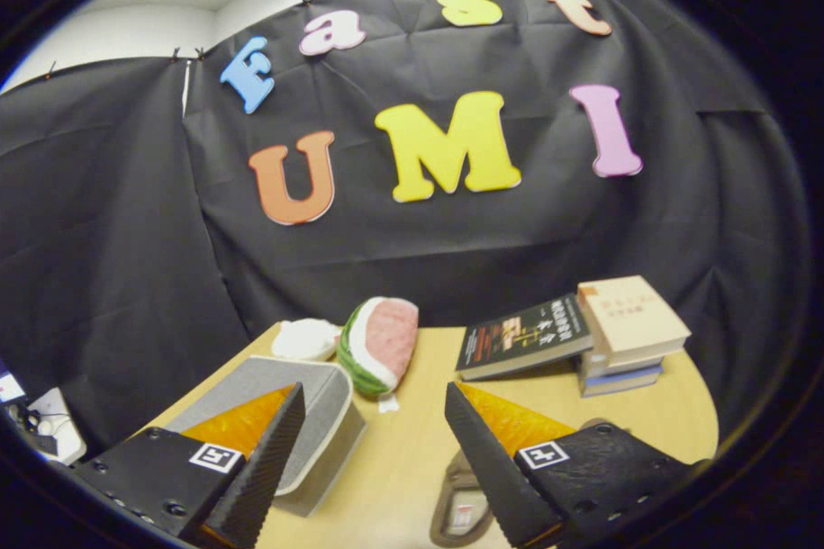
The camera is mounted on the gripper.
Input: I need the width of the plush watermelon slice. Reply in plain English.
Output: The plush watermelon slice: about 14.5 cm.
